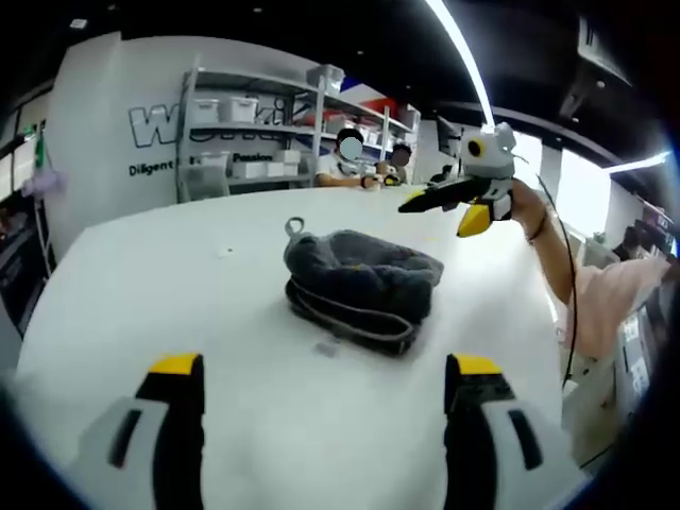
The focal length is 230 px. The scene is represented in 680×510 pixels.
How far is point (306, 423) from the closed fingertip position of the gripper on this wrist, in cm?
8.9

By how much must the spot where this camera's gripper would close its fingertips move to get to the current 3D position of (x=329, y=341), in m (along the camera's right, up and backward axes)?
(-0.003, -0.044, -0.108)

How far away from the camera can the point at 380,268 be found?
23.1 centimetres

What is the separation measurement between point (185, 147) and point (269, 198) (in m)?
1.270

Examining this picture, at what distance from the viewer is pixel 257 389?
16.5 cm

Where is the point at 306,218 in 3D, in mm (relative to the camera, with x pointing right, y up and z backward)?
(-83, 108, -644)

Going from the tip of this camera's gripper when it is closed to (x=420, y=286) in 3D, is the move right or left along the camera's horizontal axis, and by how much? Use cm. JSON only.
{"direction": "right", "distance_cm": 8.1}

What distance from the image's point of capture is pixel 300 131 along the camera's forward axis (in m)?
2.183

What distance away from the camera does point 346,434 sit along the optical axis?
5.34 inches

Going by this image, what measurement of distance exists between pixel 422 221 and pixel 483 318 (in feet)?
1.767

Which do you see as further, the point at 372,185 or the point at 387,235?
the point at 372,185

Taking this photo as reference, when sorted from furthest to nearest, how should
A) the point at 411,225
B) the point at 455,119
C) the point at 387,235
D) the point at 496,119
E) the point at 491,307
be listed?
the point at 455,119, the point at 496,119, the point at 411,225, the point at 387,235, the point at 491,307

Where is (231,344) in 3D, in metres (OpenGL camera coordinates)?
(-0.111, -0.095, -0.207)

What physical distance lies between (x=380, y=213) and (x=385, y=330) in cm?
64.3

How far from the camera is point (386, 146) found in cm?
361.6

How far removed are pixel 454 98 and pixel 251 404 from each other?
221.18 inches

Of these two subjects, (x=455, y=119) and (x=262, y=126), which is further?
(x=455, y=119)

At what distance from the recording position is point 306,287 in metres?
0.244

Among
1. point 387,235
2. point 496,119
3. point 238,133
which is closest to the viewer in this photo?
point 387,235

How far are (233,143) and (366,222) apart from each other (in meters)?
2.360

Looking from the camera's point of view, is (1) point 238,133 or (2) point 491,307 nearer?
(2) point 491,307

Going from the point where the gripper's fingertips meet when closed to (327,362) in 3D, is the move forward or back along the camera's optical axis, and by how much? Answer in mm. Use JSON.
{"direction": "forward", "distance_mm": 80}

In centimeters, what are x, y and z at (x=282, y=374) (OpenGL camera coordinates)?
(-5.0, -11.2, -18.5)

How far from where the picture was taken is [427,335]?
0.248 m

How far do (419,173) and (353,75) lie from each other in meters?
3.183

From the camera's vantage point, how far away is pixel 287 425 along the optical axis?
138 millimetres

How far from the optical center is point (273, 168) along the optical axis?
2.198 m
